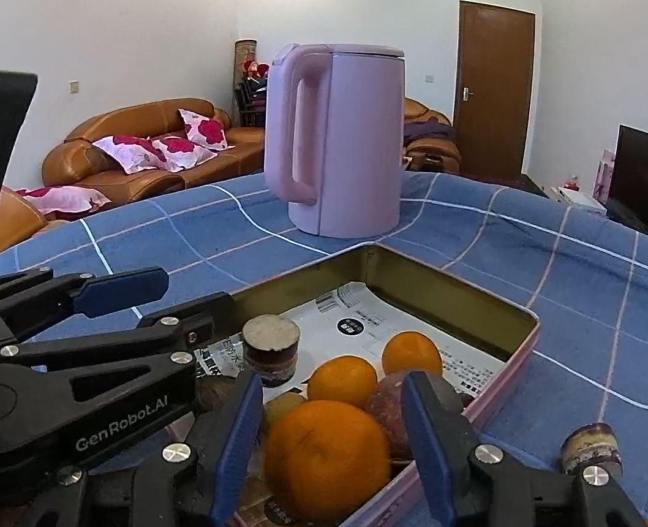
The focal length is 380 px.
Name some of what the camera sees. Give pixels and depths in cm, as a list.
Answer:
- tin (454,284): 24.8 cm

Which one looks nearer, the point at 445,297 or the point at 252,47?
the point at 445,297

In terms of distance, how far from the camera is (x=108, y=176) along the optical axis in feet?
6.34

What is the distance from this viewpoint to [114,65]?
2.41 meters

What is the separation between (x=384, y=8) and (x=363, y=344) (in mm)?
4416

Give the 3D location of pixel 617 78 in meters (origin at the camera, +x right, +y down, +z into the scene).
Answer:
(1.917, -1.260, 1.690)

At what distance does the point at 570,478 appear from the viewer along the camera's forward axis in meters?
0.06

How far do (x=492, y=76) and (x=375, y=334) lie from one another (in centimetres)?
433.5

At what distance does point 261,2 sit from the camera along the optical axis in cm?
374.2

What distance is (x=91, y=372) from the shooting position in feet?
0.28

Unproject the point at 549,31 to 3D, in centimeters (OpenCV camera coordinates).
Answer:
(232.0, -245.4, 284.0)

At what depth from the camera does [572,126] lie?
252.2cm

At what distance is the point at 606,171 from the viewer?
1.72 meters

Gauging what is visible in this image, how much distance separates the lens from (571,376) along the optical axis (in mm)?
215

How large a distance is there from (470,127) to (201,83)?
2997 mm

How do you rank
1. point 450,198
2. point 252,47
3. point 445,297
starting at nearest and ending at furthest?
point 445,297 → point 450,198 → point 252,47

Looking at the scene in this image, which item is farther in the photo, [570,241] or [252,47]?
[252,47]

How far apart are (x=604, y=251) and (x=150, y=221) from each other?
49.3cm
